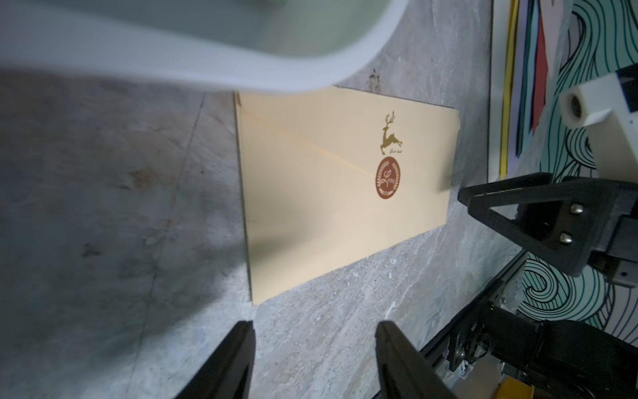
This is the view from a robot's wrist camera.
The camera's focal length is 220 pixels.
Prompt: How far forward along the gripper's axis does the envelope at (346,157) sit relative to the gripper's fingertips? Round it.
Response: 0.08m.

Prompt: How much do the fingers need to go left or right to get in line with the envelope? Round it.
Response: Right: 0.02m.

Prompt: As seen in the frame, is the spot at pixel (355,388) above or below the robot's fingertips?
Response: Below.

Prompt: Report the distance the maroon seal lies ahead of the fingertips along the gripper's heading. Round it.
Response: 0.10m.

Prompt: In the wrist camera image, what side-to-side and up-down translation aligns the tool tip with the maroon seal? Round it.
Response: Right: 0.06m and up: 0.03m.

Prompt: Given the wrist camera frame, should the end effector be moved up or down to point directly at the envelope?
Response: Up.

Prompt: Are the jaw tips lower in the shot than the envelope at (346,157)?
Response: Yes.

